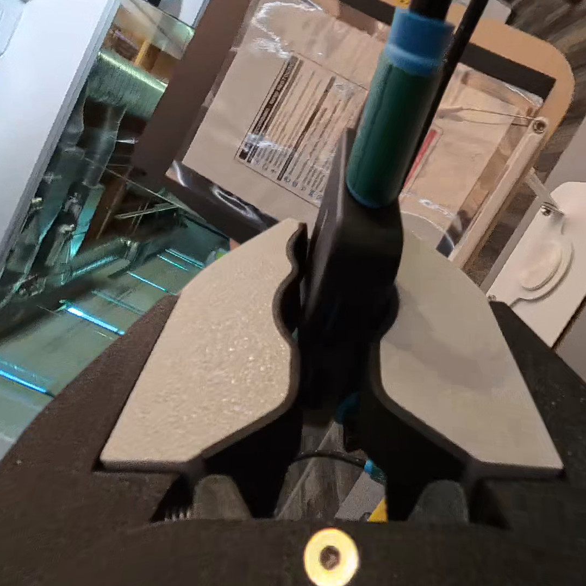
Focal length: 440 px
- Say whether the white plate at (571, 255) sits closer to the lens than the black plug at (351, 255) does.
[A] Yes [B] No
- B
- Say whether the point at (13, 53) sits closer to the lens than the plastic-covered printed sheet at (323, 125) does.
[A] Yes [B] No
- B
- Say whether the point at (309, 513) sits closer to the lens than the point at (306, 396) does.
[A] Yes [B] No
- B
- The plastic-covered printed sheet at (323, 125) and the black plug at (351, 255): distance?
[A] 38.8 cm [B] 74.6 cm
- A
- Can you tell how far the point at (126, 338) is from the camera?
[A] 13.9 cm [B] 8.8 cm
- B
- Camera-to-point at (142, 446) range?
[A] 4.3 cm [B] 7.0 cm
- B
